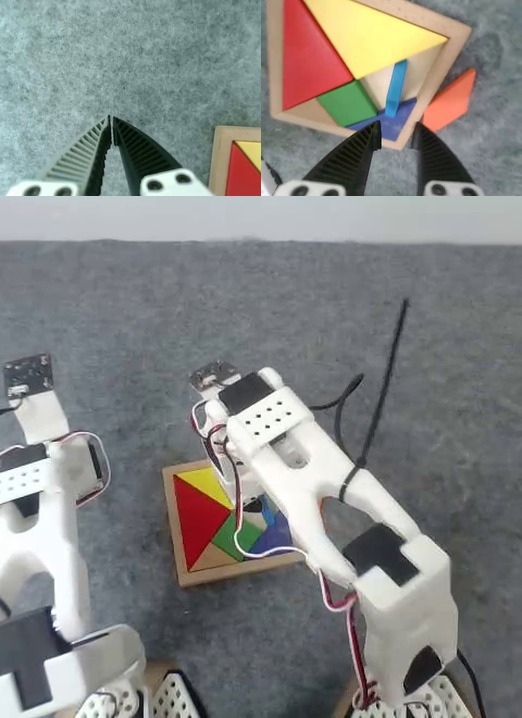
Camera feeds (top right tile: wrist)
What's nearer the camera in this picture, the square wooden tray at pixel (452, 45) or the orange parallelogram at pixel (450, 100)? Answer in a sentence.
Answer: Comparing the square wooden tray at pixel (452, 45) with the orange parallelogram at pixel (450, 100), the nearer to the camera is the square wooden tray.
Looking at the picture, what's the actual width of the green square at pixel (347, 102) in cm? Answer in a sentence.
Answer: The estimated width of the green square at pixel (347, 102) is 3.7 centimetres.
Please report the distance between the lens and the yellow triangle at pixel (371, 39). Use cm. Answer in a sentence.
Answer: Seen from the camera, the yellow triangle at pixel (371, 39) lies at a depth of 11.9 centimetres.
Tell me how far it is between the green square at pixel (347, 102) and the red triangle at pixel (308, 66). Use cm. Answer in a sentence.
Answer: The distance from the green square at pixel (347, 102) to the red triangle at pixel (308, 66) is 3.9 centimetres.
